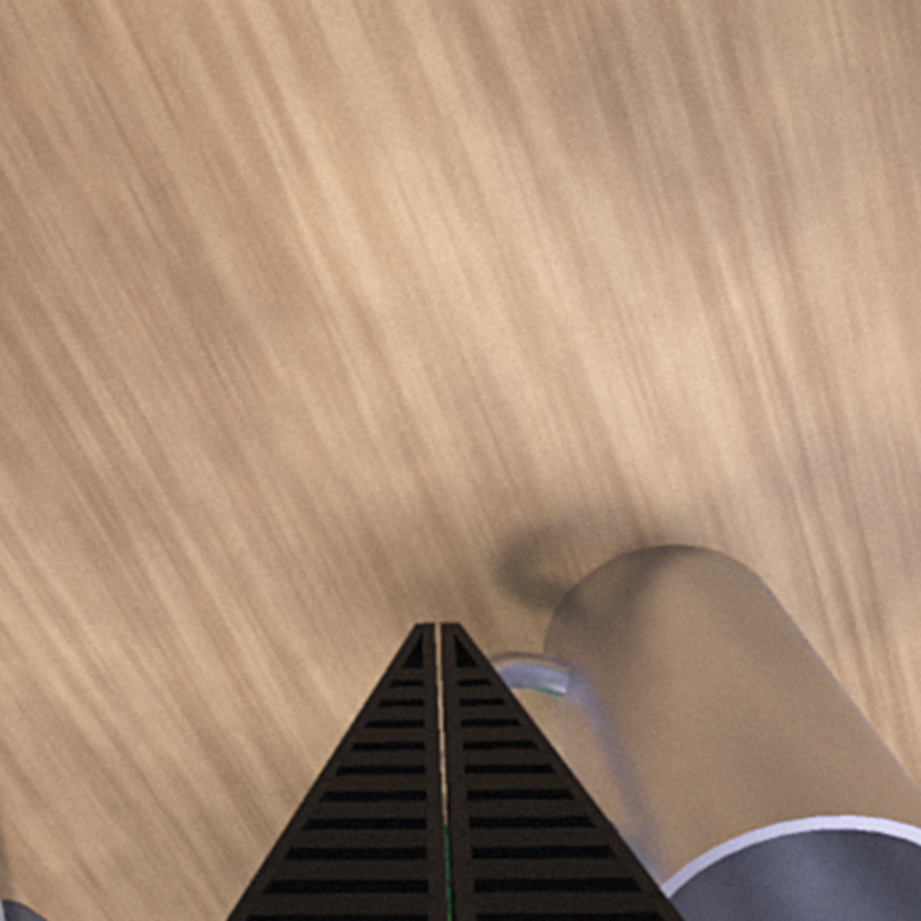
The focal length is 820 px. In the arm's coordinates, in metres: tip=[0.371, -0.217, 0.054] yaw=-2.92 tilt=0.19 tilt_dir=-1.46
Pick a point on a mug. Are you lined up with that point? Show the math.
Mug: at (733, 753)
Spot straight below the gripper: (417, 384)
Error right in the image ≈ 0.062 m
Error up in the image ≈ -0.054 m
Image right, in the arm's axes = (cos(yaw), sin(yaw)) = (cos(-2.92), sin(-2.92)) = (-0.976, -0.220)
Image up, in the arm's axes = (-sin(yaw), cos(yaw)) = (0.220, -0.976)
Move = error right * image right + error up * image up = 0.062 * (-0.976, -0.220) + (-0.054) * (0.220, -0.976) = (-0.072, 0.039) m
New position = tip + move = (0.371, -0.217) + (-0.072, 0.039) = (0.299, -0.178) m
Distance to move = sqrt((-0.072)^2 + 0.039^2) = 0.082 m
Lined up (within 0.02 m)? 0.082 >= 0.02, so no
